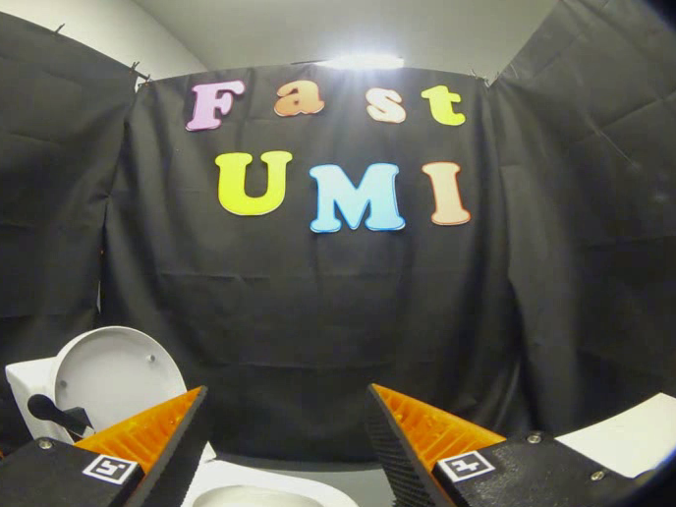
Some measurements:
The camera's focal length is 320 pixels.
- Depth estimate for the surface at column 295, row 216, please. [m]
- Close to 1.215 m.
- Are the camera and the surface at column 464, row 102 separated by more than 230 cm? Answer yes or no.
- no
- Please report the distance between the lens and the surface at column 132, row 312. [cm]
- It's about 106.9 cm away.
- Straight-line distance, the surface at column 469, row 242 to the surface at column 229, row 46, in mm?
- I'd say 2680 mm.
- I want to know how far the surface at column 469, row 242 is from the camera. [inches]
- Depth: 46.7 in.
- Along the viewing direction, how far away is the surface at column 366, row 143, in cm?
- 126.6 cm, roughly.
